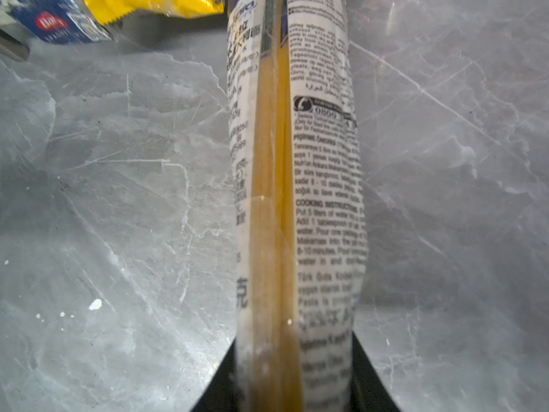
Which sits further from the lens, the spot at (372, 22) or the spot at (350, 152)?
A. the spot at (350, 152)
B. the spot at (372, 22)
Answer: B
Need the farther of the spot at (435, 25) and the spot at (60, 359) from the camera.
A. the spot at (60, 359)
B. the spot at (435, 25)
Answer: A
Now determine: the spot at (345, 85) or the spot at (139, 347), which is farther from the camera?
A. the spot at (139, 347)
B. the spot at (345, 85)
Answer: A
